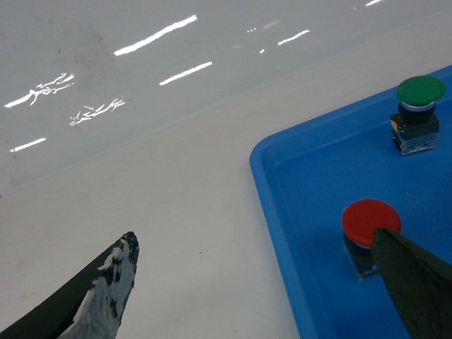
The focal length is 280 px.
Question: Determine how far the end effector tips are from the blue tray @ (x=337, y=159). Give it in centimeters.
Answer: approx 26.1 centimetres

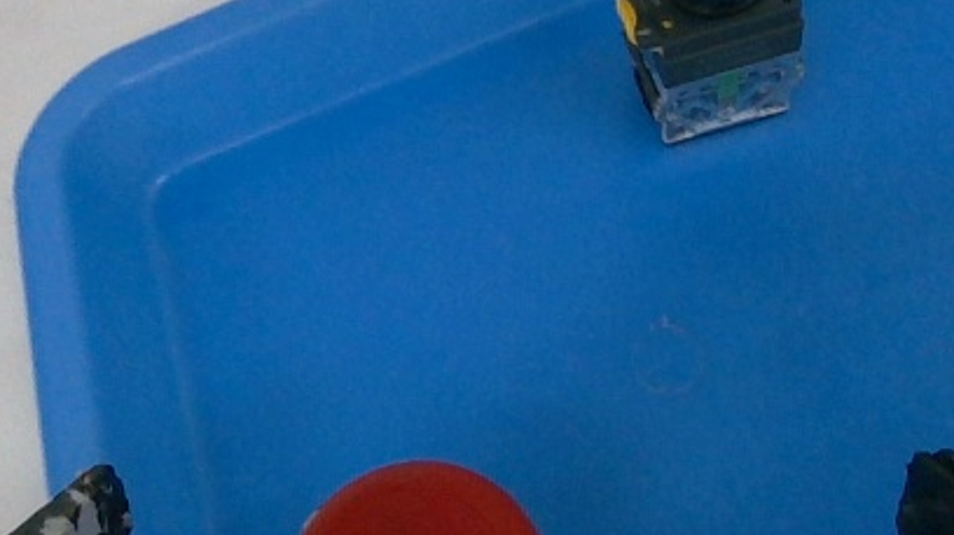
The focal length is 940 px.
Question: Determine how far the end effector tips are from the blue tray @ (x=368, y=218). Give it in centimeters.
Answer: approx 15.5 centimetres

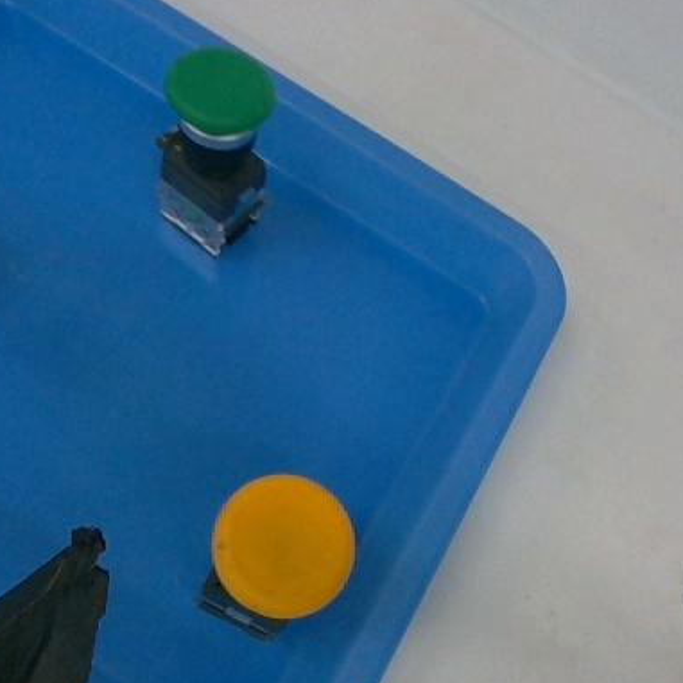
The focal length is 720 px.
Question: Determine how far the end effector tips are from the shallow blue tray @ (x=47, y=366). Give it in centimeters.
Answer: approx 20.5 centimetres

